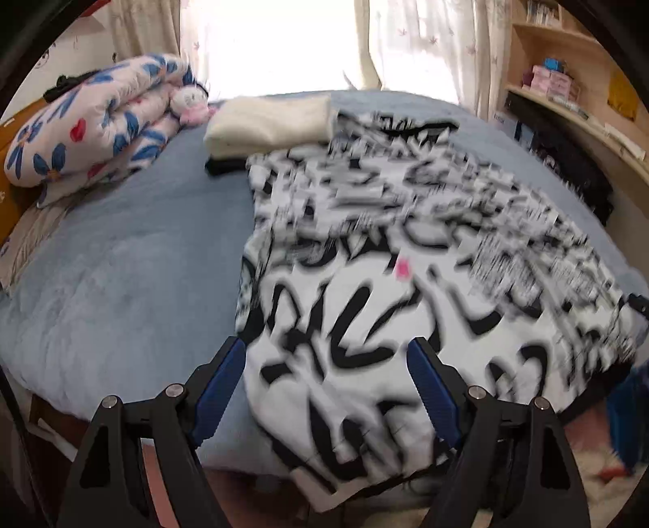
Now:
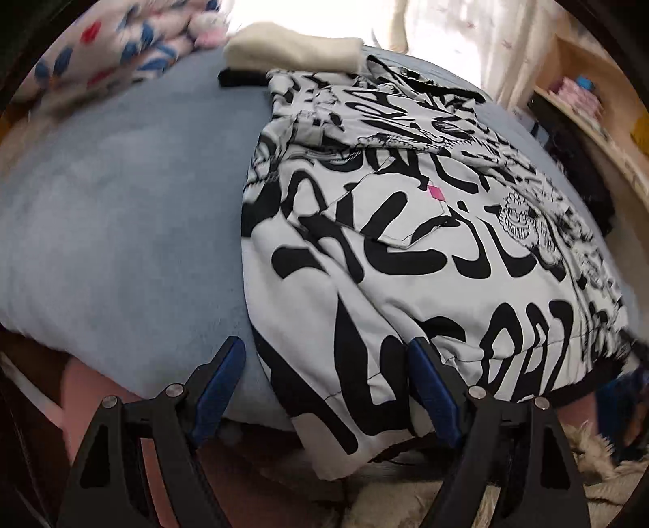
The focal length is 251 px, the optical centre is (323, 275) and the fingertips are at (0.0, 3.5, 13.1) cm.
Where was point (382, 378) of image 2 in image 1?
[346, 443]
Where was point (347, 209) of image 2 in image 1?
[317, 316]
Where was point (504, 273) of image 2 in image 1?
[462, 341]
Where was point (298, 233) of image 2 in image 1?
[278, 348]
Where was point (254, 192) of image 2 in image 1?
[242, 320]
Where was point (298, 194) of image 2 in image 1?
[278, 309]
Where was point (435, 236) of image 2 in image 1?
[392, 325]
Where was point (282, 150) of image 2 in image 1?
[263, 263]
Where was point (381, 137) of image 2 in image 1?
[349, 223]
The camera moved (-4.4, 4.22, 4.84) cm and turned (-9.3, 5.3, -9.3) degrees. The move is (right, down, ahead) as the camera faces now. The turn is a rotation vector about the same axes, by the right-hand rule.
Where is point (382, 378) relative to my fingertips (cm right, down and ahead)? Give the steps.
In image 1: (346, 443)
Lens distortion: too large to triangulate
Estimated depth ≈ 10.8 cm
Right of the camera ≈ 2.8 cm
Down from the camera ≈ 4.8 cm
Offset = (right, down, depth) − fingertips = (2.8, 4.8, 10.8) − (0.0, 3.5, 13.1) = (2.8, 1.3, -2.3) cm
If I closed now, would that point be between the fingertips? maybe
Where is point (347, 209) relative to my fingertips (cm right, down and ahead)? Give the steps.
In image 1: (317, 316)
Lens distortion: small
Corrected for the turn = (317, 316) rotated by (9.3, -5.3, 9.3) degrees = (291, 272)
Shift in y = 272 − 209 = 63 px
Pixels from centre = 272 − 275 = -3 px
Depth = (focal length × move down − pixels from centre × move ahead) / shift = (251 × 4.22 − (-3) × 4.84) / 63 = (1059.22 − (-14.52)) / 63 = 1073.74 / 63 = 17.0 cm
Right of the camera = (x − centre x) × depth / focal length = (347 − 323) × 17.0 / 251 = 1.6 cm
Down from the camera = (y − centre y) × depth / focal length = (209 − 275) × 17.0 / 251 = -4.5 cm
Offset = (right, down, depth) − fingertips = (1.6, -4.5, 17.0) − (0.0, 3.5, 13.1) = (1.6, -8.0, 3.9) cm
If I closed now, would that point be between the fingertips? no
